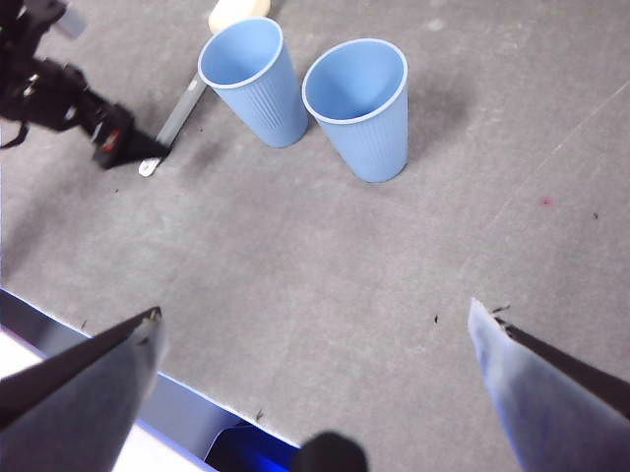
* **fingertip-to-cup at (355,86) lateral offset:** Right: 1in
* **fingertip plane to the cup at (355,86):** 11in
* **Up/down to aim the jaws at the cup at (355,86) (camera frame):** Up
